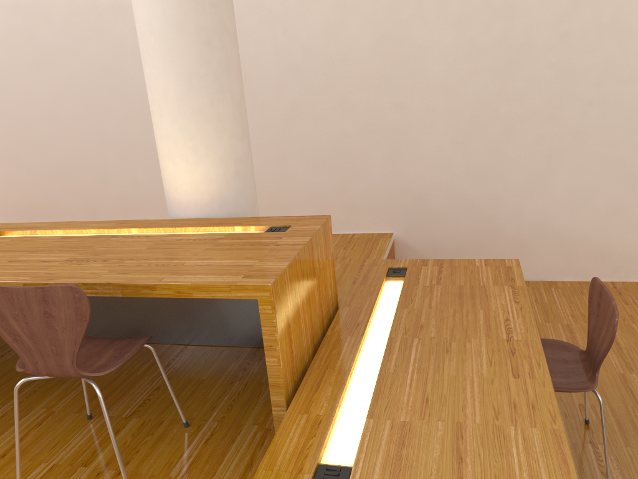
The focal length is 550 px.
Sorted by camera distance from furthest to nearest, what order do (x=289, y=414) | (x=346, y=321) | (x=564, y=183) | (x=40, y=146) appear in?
1. (x=40, y=146)
2. (x=564, y=183)
3. (x=346, y=321)
4. (x=289, y=414)

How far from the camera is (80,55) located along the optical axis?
14.0ft

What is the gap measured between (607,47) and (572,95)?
33cm

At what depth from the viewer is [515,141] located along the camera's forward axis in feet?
12.1

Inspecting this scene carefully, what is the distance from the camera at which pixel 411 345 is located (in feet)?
6.35

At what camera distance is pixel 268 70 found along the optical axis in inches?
155

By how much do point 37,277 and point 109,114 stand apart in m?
2.85

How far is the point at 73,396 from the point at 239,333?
0.72 m

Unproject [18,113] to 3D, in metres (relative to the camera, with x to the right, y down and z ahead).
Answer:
(-2.48, -1.04, 4.56)

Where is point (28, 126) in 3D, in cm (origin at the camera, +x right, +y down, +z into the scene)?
(-241, -93, 458)

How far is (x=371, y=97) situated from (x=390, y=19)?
0.51 m

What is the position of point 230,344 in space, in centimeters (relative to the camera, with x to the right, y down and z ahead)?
(-41, 48, 255)

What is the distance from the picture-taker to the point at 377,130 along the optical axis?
3.88m

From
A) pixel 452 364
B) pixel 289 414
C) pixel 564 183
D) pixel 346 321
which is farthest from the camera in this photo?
pixel 564 183

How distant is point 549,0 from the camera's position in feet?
11.1

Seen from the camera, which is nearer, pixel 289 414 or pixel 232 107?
pixel 289 414

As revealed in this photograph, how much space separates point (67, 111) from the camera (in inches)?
175

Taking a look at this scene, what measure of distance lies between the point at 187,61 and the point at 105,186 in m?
2.62

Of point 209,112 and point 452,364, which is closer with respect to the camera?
point 452,364

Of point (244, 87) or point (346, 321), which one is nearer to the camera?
point (346, 321)

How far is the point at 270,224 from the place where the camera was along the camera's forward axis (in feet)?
7.25

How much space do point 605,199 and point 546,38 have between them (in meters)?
1.12

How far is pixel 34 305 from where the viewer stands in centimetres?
151
